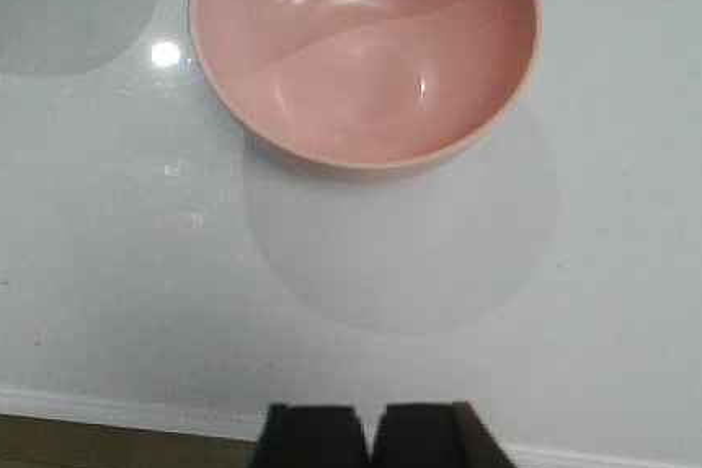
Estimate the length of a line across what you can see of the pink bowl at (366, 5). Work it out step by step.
Physical size ~ 13.2 cm
Edges: (191, 22), (537, 22)
Apparent size = 537 - 191 = 346 px
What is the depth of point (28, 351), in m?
0.314
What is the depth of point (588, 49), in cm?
37.3
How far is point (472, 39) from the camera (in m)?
0.329
